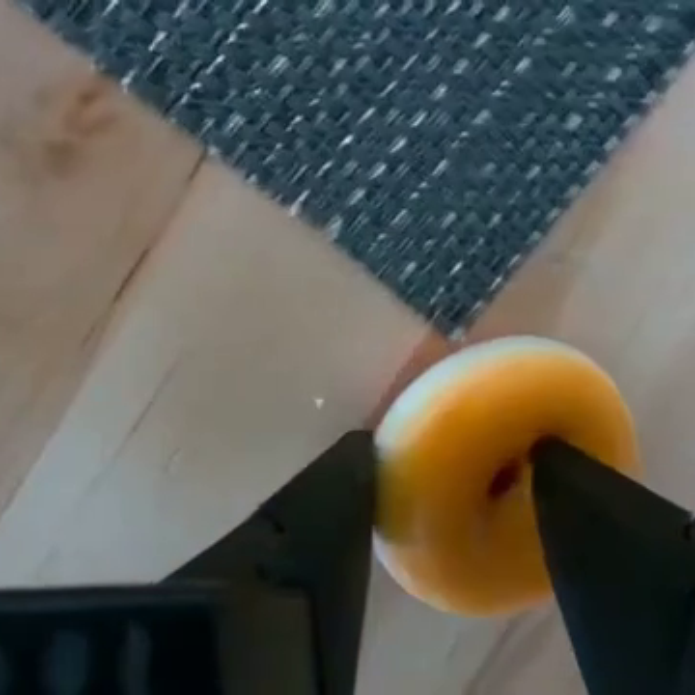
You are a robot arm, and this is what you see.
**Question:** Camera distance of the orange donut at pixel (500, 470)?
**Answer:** about 0.106 metres

